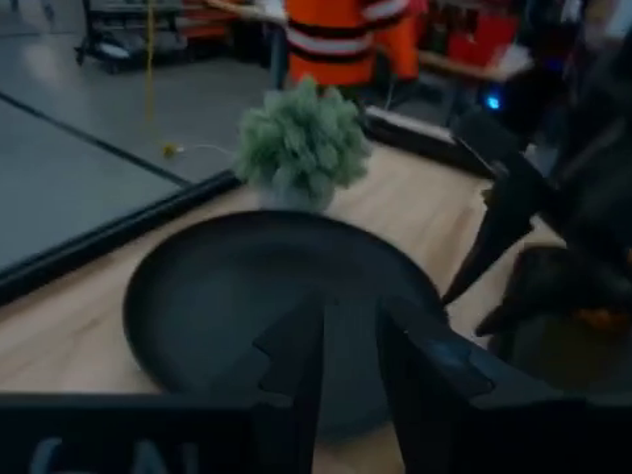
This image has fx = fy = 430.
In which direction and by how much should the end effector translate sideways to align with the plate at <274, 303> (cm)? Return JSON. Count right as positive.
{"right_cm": -4.7}
